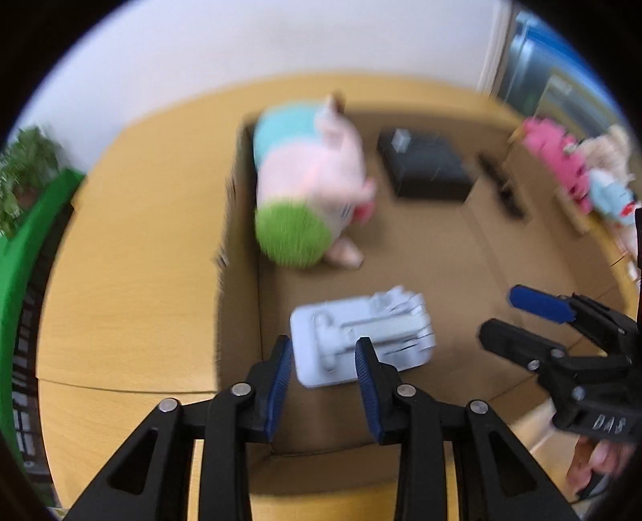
Which is closer to where the photo was taken from, pixel x=298, y=384 or the open cardboard box at x=401, y=256? Answer "not visible" if you can't see it.

Pixel x=298, y=384

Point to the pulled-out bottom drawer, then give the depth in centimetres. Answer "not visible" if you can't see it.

not visible

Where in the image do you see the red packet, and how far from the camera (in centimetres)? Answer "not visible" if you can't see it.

not visible

How far off is pixel x=281, y=364 from whoever took this picture? (Unit: centimetres)

Approx. 9.9 cm

